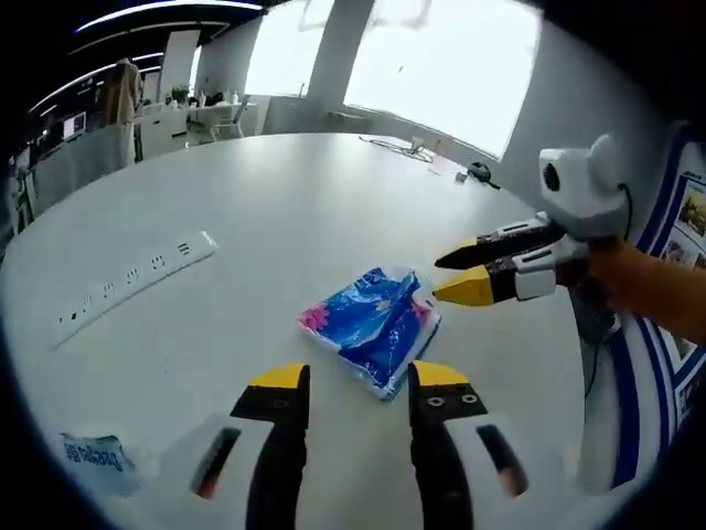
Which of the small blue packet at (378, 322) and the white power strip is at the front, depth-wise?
The small blue packet
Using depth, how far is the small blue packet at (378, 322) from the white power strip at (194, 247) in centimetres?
Approximately 24.7 cm
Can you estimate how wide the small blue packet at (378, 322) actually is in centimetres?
Approximately 10.9 cm
